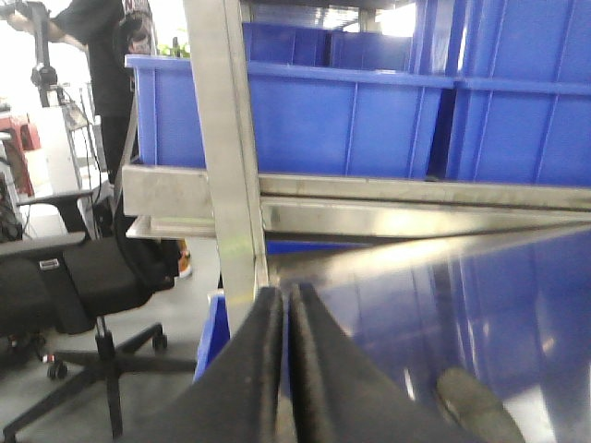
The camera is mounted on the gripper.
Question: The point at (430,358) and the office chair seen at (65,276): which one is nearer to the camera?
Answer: The point at (430,358).

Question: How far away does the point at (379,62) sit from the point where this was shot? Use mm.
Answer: Around 1017 millimeters.

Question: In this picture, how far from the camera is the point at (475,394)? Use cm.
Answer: Around 33.7 centimeters.

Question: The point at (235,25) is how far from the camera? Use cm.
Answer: Around 54.8 centimeters.

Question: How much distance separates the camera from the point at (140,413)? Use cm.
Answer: Around 149.9 centimeters.

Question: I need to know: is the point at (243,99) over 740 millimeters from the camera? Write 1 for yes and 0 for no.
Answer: 0

